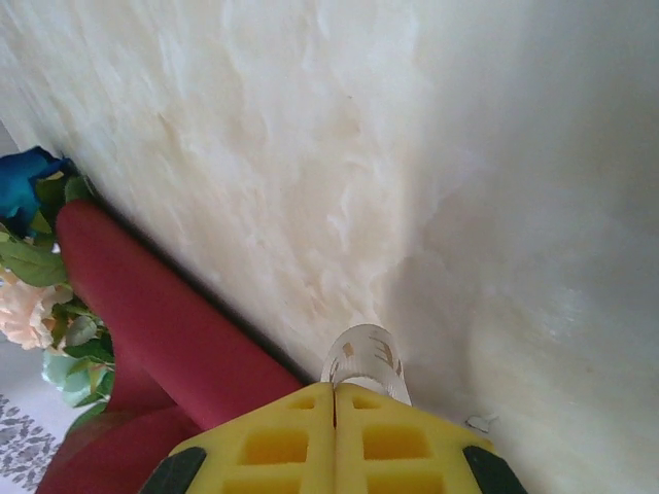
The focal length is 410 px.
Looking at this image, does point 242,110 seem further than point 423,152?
Yes

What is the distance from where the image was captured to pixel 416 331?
0.402 feet

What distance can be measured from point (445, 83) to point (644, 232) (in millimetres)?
41

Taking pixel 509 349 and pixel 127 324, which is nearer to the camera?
pixel 509 349

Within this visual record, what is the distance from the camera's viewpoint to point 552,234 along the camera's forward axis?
75 mm

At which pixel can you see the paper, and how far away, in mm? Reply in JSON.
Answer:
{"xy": [175, 329], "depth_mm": 214}

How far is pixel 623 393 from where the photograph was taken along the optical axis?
0.277ft

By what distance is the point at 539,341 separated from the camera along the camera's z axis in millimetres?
92

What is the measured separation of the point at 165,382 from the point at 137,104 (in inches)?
5.39

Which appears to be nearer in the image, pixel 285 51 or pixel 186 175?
pixel 285 51

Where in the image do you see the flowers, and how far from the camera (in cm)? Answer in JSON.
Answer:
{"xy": [36, 278], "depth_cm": 26.3}

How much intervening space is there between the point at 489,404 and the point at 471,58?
0.095 meters

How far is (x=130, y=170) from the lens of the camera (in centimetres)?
21.6

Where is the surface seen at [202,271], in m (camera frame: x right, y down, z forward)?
(-0.072, 0.011, 0.230)

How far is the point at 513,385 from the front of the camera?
0.349 ft

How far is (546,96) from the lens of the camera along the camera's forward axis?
0.207ft

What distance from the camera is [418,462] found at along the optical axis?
2.35 inches

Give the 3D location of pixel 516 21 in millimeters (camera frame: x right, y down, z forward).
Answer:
(28, -35, 60)

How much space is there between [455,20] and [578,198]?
36mm
